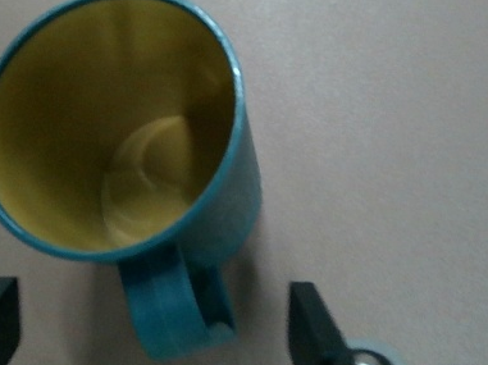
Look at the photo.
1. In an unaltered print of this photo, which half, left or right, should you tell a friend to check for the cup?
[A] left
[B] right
[A]
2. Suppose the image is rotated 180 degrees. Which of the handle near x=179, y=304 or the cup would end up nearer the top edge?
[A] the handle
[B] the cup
[A]
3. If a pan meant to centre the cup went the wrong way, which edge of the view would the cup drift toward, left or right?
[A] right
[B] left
[B]
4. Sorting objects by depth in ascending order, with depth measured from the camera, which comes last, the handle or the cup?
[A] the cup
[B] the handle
[A]
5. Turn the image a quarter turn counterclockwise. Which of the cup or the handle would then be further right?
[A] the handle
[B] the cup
[A]
